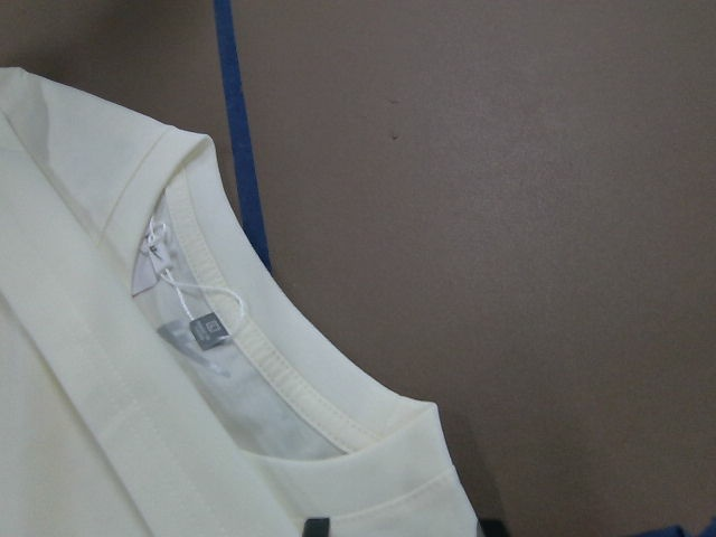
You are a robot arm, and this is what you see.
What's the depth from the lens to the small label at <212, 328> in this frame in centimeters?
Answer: Approx. 22.5 centimeters.
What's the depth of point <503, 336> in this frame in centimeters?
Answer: Approx. 20.7 centimeters.
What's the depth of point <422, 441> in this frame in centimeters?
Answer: Approx. 18.9 centimeters.
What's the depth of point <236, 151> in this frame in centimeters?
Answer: Approx. 26.0 centimeters.
